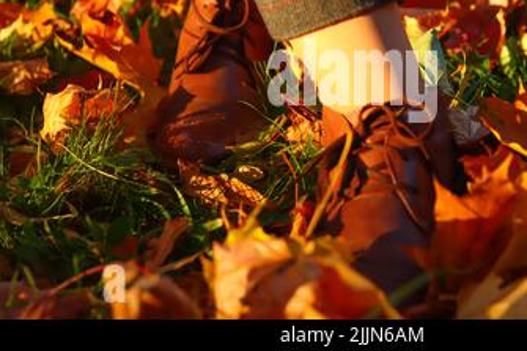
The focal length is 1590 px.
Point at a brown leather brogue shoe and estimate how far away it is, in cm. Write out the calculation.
Pixel: (383, 189)
Opposite edges: (379, 106), (387, 291)
Span in pixels = √((387 − 379)² + (291 − 106)²) = 185 px
Actual span ≈ 16.5 cm
Distance from the camera = focal length × actual span ÷ span in pixels = 1590 × 16.5 ÷ 185 = 141.8 cm
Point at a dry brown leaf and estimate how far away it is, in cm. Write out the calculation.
Pixel: (288, 279)
Opposite edges: (208, 266), (384, 296)
Span in pixels = √((384 − 208)² + (296 − 266)²) = 179 px
Actual span ≈ 13.8 cm
Distance from the camera = focal length × actual span ÷ span in pixels = 1590 × 13.8 ÷ 179 = 122.6 cm
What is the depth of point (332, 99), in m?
1.463
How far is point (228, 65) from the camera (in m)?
1.751
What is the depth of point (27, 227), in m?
1.471
